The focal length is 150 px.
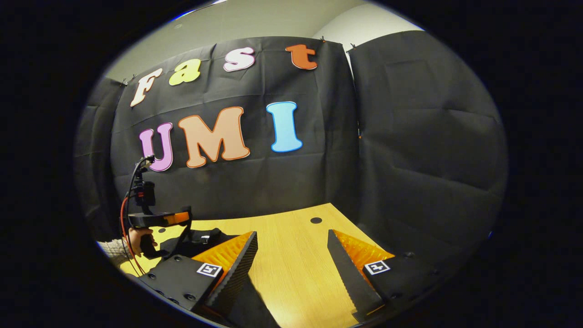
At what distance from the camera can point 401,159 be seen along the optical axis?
0.69 m

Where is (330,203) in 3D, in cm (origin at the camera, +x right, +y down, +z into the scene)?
(25.3, 16.6, 84.4)

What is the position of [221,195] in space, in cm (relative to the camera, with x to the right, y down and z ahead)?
(-36.4, 10.8, 77.3)

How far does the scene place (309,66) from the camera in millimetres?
731

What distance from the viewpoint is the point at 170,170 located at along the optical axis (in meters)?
0.68

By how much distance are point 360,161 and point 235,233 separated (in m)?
0.95

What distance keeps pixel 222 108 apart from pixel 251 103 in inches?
6.36

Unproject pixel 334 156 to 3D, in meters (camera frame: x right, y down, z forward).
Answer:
(0.284, -0.148, 0.875)

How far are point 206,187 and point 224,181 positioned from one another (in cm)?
11.9

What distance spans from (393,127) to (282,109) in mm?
678

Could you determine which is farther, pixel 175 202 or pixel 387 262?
pixel 175 202

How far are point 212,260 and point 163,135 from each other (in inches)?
36.09

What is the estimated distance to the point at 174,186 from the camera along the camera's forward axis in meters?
0.70

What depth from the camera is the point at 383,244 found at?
2.788 feet

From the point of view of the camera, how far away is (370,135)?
2.865 ft

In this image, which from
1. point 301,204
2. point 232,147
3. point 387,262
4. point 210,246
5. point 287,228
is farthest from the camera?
point 301,204

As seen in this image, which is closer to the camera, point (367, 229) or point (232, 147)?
point (232, 147)

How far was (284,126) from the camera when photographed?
777 millimetres

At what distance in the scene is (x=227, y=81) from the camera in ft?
2.15

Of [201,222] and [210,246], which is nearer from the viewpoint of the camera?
[210,246]

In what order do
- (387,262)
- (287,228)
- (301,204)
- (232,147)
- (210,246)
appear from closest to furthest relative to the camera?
(387,262) < (210,246) < (287,228) < (232,147) < (301,204)

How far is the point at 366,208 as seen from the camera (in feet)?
3.29

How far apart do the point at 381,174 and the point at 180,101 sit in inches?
53.63
